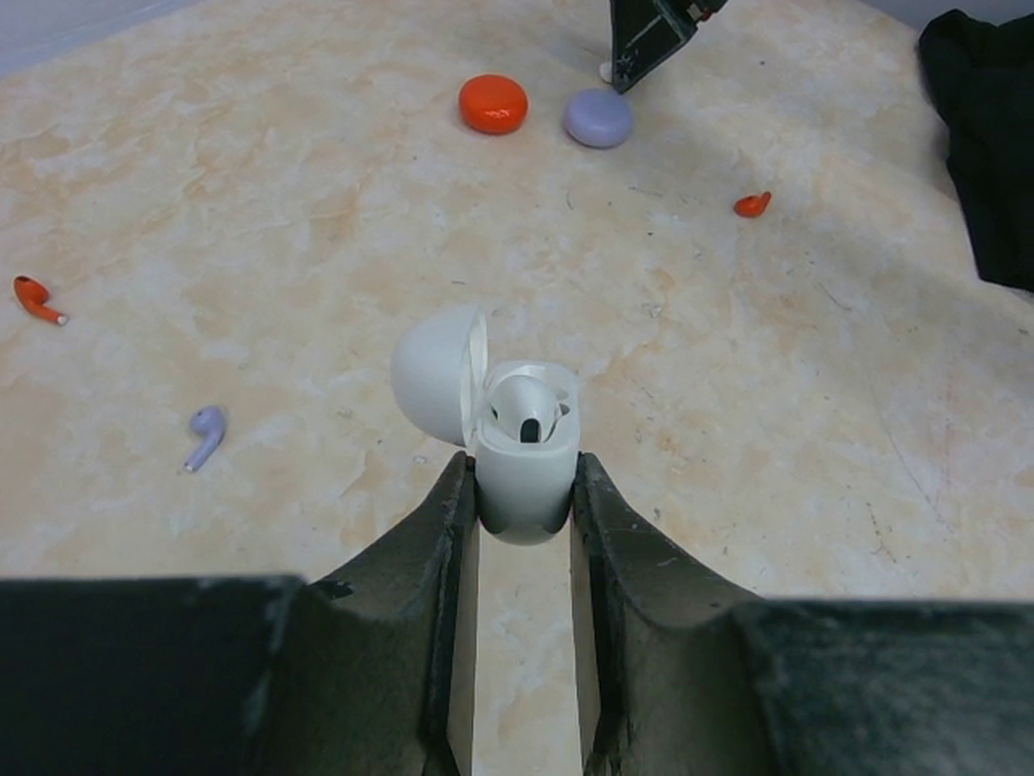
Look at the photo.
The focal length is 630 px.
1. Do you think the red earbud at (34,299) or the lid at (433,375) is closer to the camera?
The closer one is the lid.
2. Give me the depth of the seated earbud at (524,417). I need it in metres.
Roughly 0.117 metres.
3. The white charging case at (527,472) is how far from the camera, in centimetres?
Approximately 11.5 centimetres.
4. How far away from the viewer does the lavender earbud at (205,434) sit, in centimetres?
30.8 centimetres.
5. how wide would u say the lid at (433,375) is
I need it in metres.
0.018 metres wide.
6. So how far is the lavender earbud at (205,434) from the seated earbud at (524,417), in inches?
Roughly 9.8 inches in a straight line.
